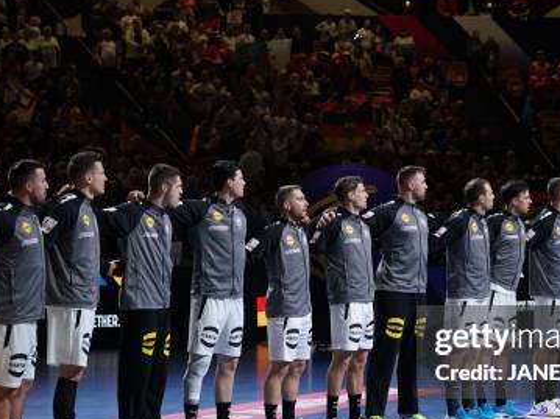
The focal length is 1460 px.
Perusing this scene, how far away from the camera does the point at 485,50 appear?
29.0m

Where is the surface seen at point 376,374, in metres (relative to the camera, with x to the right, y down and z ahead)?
(0.89, 1.52, 13.40)

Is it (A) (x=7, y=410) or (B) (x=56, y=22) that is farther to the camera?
(B) (x=56, y=22)

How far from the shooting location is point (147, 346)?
39.0 feet

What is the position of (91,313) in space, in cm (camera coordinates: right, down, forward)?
(-149, 82, 1155)

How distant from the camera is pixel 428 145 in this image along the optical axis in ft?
86.2

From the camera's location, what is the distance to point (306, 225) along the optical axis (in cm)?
1352

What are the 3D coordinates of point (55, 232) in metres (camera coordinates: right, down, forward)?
(-1.74, 0.18, 11.38)

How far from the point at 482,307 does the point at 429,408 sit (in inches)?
60.9

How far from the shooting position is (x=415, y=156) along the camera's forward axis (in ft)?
84.2

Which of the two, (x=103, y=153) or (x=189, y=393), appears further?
(x=103, y=153)

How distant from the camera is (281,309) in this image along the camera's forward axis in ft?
41.8

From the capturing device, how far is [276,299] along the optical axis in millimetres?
12774

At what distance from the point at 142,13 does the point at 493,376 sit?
15.2 m

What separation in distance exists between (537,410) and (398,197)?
2643mm

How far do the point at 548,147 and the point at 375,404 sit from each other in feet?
51.0

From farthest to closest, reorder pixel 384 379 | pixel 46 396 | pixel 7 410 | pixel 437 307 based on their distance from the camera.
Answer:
1. pixel 437 307
2. pixel 46 396
3. pixel 384 379
4. pixel 7 410

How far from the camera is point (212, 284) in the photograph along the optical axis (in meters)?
12.4

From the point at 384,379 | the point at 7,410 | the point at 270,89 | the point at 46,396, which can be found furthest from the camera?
the point at 270,89

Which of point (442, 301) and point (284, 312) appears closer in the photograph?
point (284, 312)

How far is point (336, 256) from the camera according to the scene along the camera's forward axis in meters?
13.2

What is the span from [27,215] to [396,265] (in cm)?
389

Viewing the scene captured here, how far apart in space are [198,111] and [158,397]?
46.0 ft
